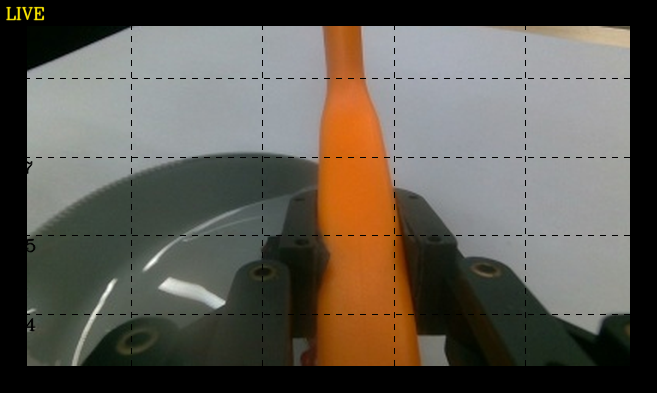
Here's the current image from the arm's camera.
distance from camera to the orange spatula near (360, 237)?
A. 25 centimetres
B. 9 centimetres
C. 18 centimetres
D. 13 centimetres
B
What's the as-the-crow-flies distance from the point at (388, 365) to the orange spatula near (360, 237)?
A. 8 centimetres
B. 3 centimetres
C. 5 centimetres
B
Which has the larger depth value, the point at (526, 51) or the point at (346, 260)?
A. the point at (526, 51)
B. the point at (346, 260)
A
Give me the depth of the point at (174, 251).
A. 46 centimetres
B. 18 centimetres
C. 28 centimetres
B
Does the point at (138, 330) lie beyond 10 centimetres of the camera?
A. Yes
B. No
B
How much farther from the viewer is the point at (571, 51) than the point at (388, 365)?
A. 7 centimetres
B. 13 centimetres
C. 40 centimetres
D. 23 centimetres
D
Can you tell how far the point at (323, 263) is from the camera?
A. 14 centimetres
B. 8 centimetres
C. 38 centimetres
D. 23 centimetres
B
